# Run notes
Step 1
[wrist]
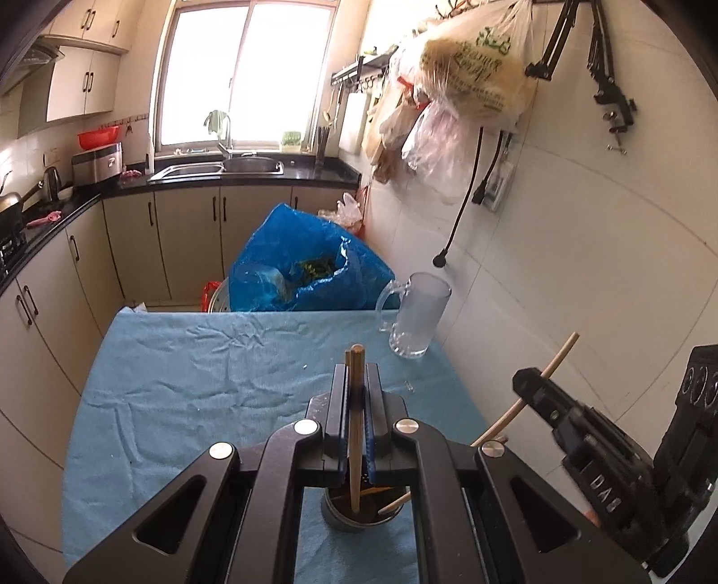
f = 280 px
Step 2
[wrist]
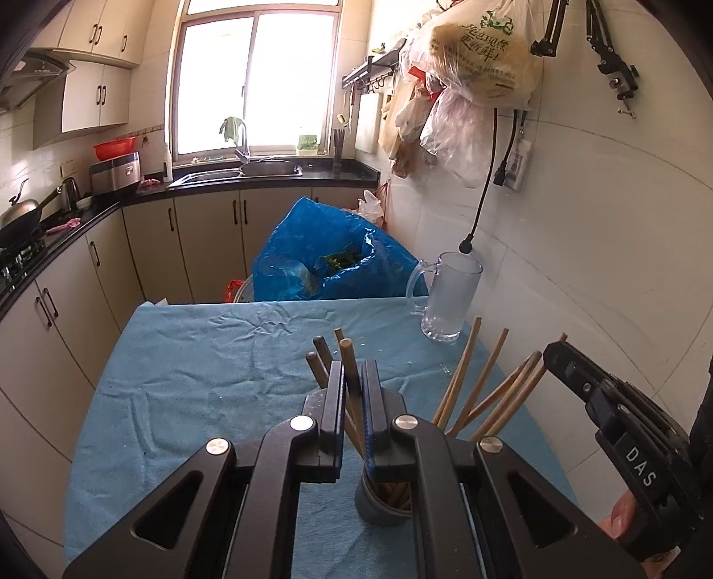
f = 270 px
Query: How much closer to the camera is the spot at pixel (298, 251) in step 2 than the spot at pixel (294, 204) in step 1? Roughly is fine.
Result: 58 cm
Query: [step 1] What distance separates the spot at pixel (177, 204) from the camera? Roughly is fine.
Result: 111 cm
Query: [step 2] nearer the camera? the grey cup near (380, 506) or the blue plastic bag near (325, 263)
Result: the grey cup
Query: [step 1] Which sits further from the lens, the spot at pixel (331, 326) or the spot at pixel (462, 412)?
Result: the spot at pixel (331, 326)
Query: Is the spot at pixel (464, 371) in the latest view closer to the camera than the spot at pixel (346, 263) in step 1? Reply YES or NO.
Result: YES
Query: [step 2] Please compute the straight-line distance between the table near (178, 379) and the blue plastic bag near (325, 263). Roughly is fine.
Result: 55 cm
